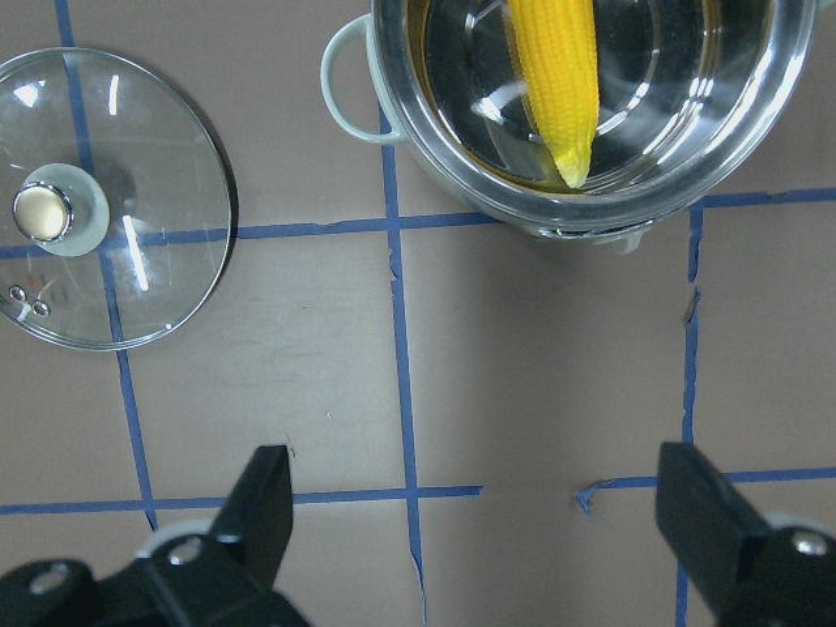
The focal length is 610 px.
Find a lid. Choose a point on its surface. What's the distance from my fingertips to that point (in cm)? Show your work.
Where the fingertips would meet: pixel (473, 459), depth ~ 15.9 cm
Lid: pixel (118, 214), depth ~ 49.5 cm
Ahead = object depth - fingertip depth = 49.5 - 15.9 = 33.6 cm
Right of the fingertips ~ -26.3 cm
Down from the fingertips ~ -11.7 cm
Total distance = sqrt(ahead**2 + right**2 + down**2) = sqrt(33.6**2 + (-26.3)**2 + (-11.7)**2) = 44.2 cm
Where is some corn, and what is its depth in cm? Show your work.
Pixel: (553, 32)
Opposite edges: (527, 95), (598, 89)
Size in pixels = sqrt((598 - 527)**2 + (95 - 89)**2) = 71 px
Real size ~ 4.4 cm
Depth = focal length * real size / size in pixels = 610 * 4.4 / 71 = 37.8 cm
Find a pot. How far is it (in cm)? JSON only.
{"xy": [698, 75], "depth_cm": 39.9}
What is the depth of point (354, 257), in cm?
50.0
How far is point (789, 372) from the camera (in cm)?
51.3
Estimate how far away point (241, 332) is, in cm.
51.7
